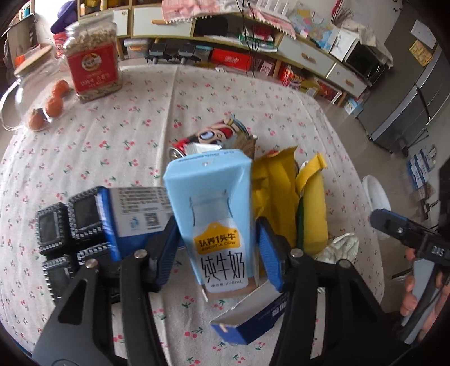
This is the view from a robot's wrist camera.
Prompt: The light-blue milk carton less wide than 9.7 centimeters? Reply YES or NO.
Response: YES

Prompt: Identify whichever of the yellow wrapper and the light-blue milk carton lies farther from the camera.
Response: I think the yellow wrapper.

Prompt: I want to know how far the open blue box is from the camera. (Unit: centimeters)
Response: It's roughly 9.8 centimeters from the lens.

